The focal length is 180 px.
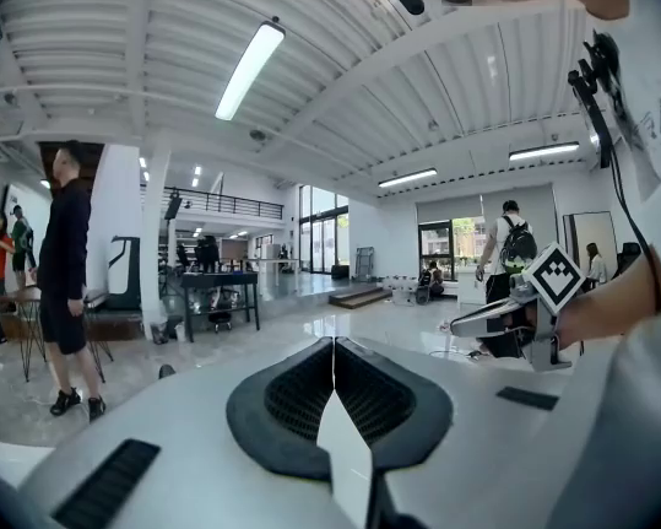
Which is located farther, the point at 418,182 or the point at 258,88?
the point at 418,182

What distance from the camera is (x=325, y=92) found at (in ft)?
5.002

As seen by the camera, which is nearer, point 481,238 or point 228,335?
point 228,335

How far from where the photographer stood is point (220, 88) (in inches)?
53.01

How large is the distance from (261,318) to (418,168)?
14.119 feet

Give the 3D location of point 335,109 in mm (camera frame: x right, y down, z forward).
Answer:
(57, -1928, 1876)

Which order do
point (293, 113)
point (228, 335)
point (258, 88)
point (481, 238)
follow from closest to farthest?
point (258, 88), point (293, 113), point (228, 335), point (481, 238)

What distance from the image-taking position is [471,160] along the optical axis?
2790 mm

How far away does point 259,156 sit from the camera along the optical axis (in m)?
2.802

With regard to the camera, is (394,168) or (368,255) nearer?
(394,168)

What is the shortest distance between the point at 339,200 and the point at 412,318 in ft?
13.271

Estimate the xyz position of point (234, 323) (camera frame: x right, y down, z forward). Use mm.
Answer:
(-1564, 988, 2833)

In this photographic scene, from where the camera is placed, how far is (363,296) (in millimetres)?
4619

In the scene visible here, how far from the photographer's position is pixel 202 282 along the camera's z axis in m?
2.124

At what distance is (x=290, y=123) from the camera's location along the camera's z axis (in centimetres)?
204.1

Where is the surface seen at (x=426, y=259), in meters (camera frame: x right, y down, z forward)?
(2.730, -0.108, 4.966)

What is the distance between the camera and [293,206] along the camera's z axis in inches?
218.73

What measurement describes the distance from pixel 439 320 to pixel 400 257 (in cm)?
264.6

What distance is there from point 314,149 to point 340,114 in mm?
650

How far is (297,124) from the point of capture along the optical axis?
77.18 inches

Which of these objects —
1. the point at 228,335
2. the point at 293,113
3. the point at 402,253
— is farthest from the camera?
the point at 402,253

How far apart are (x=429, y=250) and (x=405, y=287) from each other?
125.6cm

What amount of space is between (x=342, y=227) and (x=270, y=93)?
4.394 meters
